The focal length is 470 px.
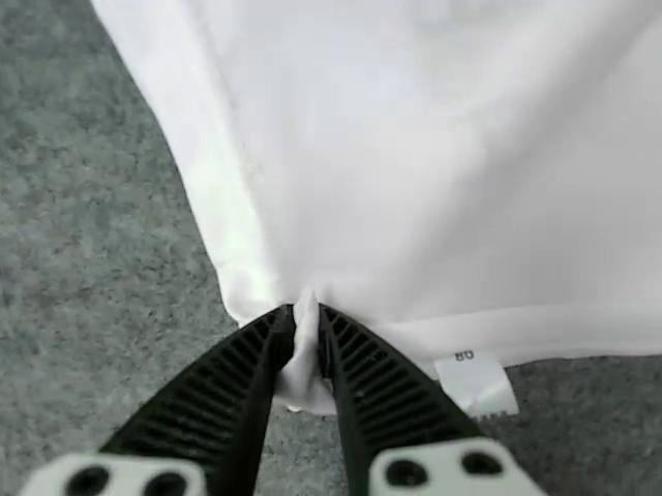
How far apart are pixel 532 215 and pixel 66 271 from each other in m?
0.134

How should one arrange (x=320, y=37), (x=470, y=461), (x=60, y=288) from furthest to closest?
(x=60, y=288)
(x=320, y=37)
(x=470, y=461)

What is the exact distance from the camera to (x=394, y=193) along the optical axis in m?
0.128

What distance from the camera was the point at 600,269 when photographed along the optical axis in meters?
0.134

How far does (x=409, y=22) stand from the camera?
11.6cm

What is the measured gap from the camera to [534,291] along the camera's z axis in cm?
13.7

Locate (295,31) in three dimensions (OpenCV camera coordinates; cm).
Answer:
(-0.6, -5.2, 11.7)

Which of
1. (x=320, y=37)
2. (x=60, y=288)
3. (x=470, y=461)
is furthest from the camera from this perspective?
(x=60, y=288)

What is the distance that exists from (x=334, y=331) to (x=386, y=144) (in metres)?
0.051

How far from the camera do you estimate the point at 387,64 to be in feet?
0.390

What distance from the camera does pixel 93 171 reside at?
0.129 m

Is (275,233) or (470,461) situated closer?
(470,461)

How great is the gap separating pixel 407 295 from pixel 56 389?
0.115m

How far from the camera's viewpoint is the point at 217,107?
0.120 meters

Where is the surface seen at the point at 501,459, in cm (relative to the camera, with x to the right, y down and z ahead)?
(2.9, 3.4, 7.4)

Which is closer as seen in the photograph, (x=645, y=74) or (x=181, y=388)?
(x=181, y=388)

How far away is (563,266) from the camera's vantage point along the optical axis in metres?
0.134

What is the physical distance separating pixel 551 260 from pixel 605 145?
3.4 centimetres

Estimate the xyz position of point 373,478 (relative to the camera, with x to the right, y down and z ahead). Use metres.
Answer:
(0.008, 0.035, 0.070)

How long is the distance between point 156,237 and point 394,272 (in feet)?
0.226

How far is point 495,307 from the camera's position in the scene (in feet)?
0.454

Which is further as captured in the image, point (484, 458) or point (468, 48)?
point (468, 48)

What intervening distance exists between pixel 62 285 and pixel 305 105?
8.9 cm
